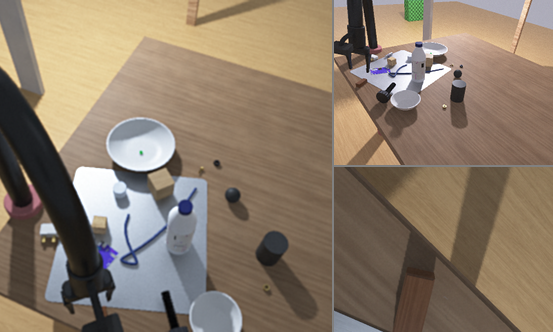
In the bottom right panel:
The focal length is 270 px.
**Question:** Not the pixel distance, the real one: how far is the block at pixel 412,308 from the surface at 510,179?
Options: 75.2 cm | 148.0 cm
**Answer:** 75.2 cm

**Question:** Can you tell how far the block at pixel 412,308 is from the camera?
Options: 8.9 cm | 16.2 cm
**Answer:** 16.2 cm

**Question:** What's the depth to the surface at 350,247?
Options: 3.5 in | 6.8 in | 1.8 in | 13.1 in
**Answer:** 6.8 in

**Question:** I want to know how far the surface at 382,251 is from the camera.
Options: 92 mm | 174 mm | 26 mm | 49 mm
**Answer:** 174 mm

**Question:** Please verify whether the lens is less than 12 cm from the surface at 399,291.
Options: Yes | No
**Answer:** No

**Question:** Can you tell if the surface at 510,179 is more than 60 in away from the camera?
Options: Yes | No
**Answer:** No

